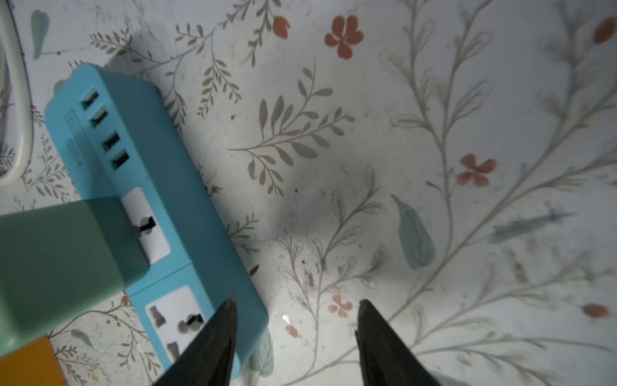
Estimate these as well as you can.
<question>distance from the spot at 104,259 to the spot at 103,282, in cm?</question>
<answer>About 0.9 centimetres</answer>
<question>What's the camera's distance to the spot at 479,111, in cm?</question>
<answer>About 8.9 centimetres</answer>
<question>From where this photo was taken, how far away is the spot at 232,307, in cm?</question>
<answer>About 9.1 centimetres</answer>
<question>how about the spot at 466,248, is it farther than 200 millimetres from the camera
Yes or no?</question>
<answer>No</answer>
